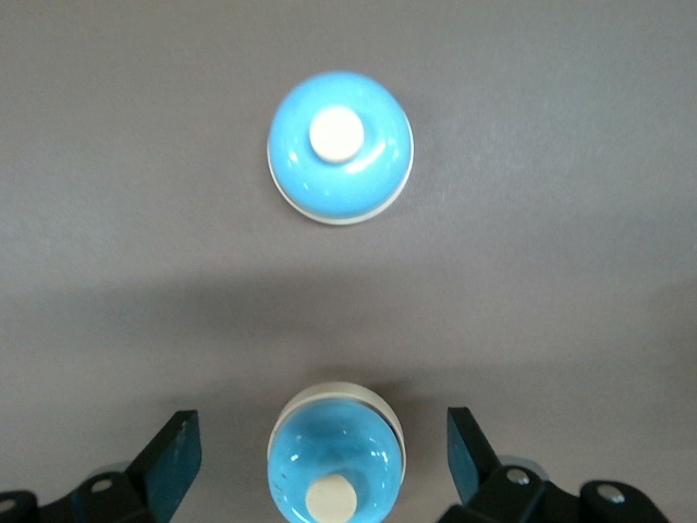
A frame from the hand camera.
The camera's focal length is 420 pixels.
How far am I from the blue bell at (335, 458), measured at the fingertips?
1.7 cm
